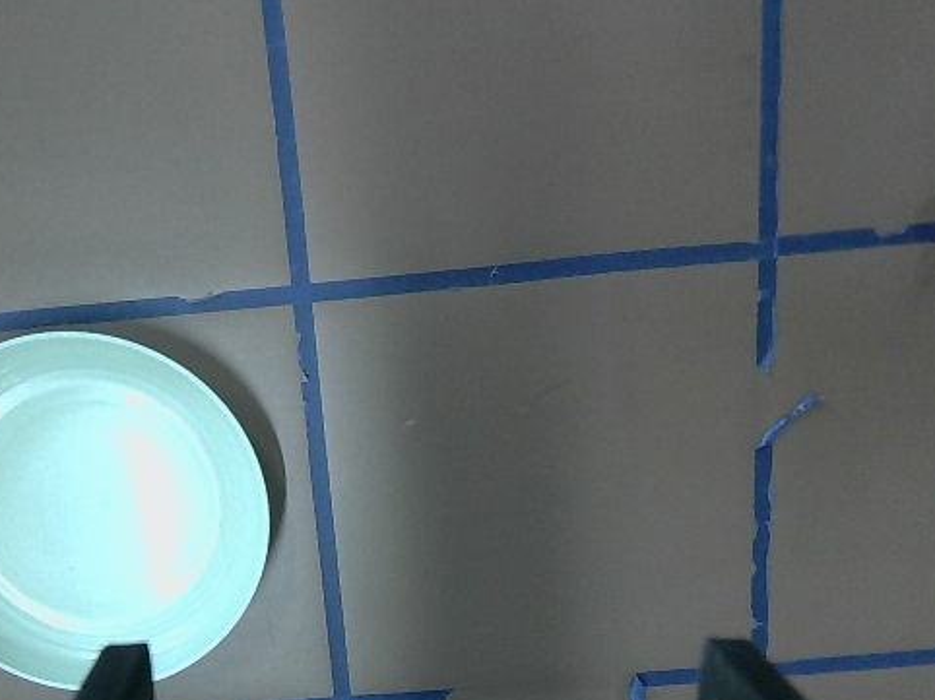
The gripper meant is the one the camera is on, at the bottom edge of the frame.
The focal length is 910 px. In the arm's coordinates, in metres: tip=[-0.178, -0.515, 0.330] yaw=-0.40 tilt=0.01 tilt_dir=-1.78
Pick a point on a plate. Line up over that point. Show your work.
Plate: pixel (82, 507)
Spot straight below the gripper: (393, 386)
Error right in the image ≈ -0.169 m
Error up in the image ≈ -0.063 m
Image right, in the arm's axes = (cos(yaw), sin(yaw)) = (cos(-0.40), sin(-0.40)) = (0.921, -0.389)
Image up, in the arm's axes = (-sin(yaw), cos(yaw)) = (0.389, 0.921)
Move = error right * image right + error up * image up = -0.169 * (0.921, -0.389) + (-0.063) * (0.389, 0.921) = (-0.180, 0.008) m
Goal = tip + move = (-0.178, -0.515) + (-0.180, 0.008) = (-0.358, -0.507) m
Length of the move = sqrt((-0.180)^2 + 0.008^2) = 0.180 m
Lined up already (within 0.02 m)? 0.180 >= 0.02, so no
